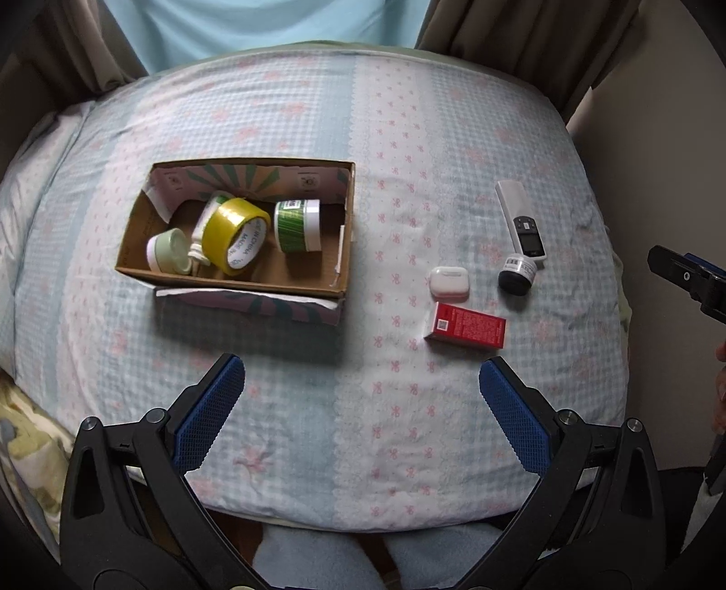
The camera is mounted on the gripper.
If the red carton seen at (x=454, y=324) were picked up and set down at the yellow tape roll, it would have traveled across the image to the left.
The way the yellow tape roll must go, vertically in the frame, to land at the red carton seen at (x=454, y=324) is down.
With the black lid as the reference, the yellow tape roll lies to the left in the picture.
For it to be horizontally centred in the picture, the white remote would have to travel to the left.
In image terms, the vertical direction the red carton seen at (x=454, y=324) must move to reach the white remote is up.
